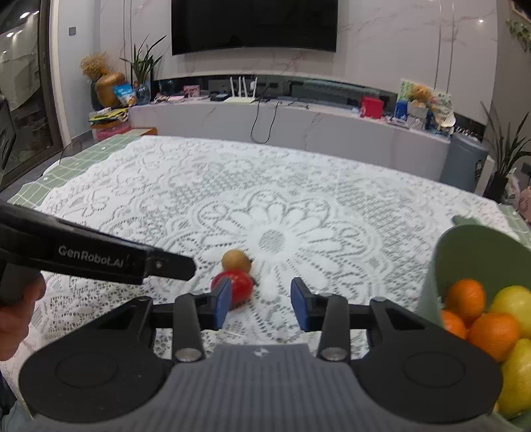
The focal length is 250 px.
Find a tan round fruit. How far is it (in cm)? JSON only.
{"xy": [235, 260], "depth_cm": 22.0}
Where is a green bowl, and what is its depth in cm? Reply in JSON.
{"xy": [471, 251], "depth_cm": 17.0}
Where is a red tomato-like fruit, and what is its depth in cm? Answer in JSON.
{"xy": [242, 282], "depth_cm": 20.0}
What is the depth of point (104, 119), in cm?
167.5
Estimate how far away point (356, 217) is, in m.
0.315
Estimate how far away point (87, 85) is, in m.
1.876
